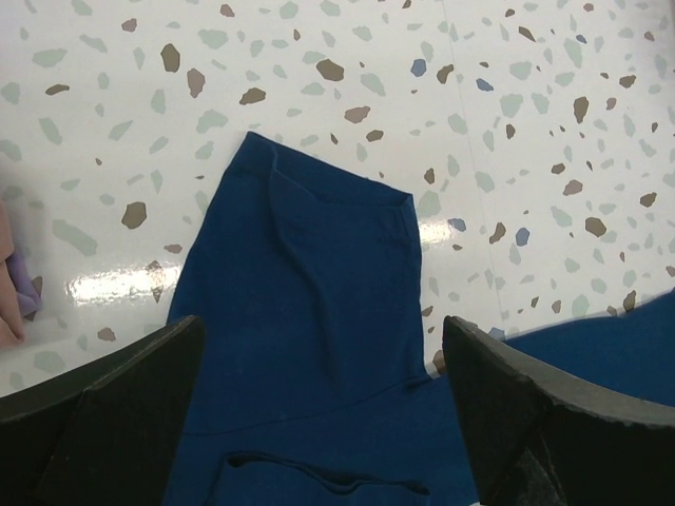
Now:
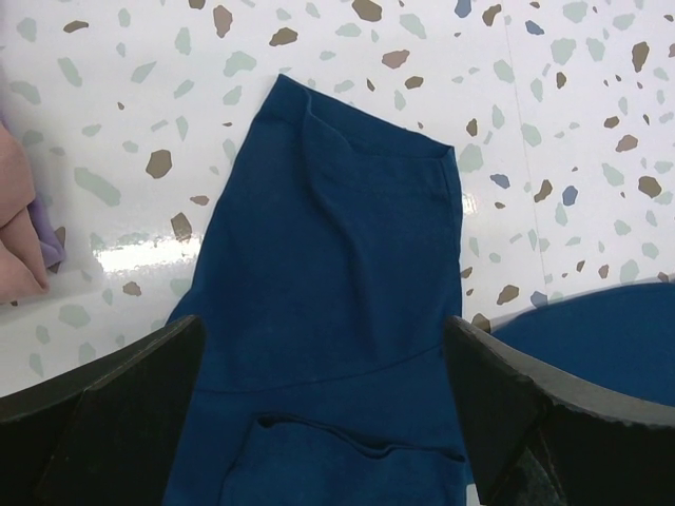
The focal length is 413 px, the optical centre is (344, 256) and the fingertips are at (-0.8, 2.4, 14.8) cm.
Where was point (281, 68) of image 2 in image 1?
[250, 125]
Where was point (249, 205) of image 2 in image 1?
[220, 252]
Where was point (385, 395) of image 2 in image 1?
[351, 432]
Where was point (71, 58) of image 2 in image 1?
[52, 118]
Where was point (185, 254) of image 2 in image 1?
[158, 300]
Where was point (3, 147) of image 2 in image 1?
out of view
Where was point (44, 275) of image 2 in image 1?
[20, 326]
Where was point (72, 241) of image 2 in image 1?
[48, 290]
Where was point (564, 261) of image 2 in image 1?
[519, 298]
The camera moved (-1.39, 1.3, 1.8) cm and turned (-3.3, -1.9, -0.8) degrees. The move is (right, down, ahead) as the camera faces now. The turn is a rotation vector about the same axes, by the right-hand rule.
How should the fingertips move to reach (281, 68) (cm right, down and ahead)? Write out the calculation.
In image 1: (250, 125)
Lens distortion: small
With the camera's turn undone = (250, 125) rotated by (3.3, 1.9, 0.8) degrees = (265, 98)
Shift in y = 98 - 68 = 30 px
Pixels from centre = 98 - 256 = -158 px
Depth = (focal length · move down - pixels from centre · move ahead) / shift = (413 · 1.3 - (-158) · 1.8) / 30 = (536.9 - (-284.4)) / 30 = 821.3 / 30 = 27.4 cm
Right of the camera = (x - centre x) · depth / focal length = (281 - 344) · 27.4 / 413 = -4.2 cm
Down from the camera = (y - centre y) · depth / focal length = (68 - 256) · 27.4 / 413 = -12.5 cm
From the fingertips = (right, down, depth) - fingertips = (-4.2, -12.5, 27.4) - (-0.8, 2.4, 14.8) = (-3.4, -14.9, 12.6) cm
Would closing now pinch that exact spot? no
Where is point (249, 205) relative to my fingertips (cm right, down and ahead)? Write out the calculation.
In image 1: (220, 252)
Lens distortion: small
With the camera's turn undone = (220, 252) rotated by (3.3, 1.9, 0.8) degrees = (235, 227)
Shift in y = 227 - 205 = 22 px
Pixels from centre = 227 - 256 = -29 px
Depth = (focal length · move down - pixels from centre · move ahead) / shift = (413 · 1.3 - (-29) · 1.8) / 22 = (536.9 - (-52.2)) / 22 = 589.1 / 22 = 26.8 cm
Right of the camera = (x - centre x) · depth / focal length = (249 - 344) · 26.8 / 413 = -6.2 cm
Down from the camera = (y - centre y) · depth / focal length = (205 - 256) · 26.8 / 413 = -3.3 cm
From the fingertips = (right, down, depth) - fingertips = (-6.2, -3.3, 26.8) - (-0.8, 2.4, 14.8) = (-5.4, -5.7, 12.0) cm
Would closing now pinch that exact spot? no
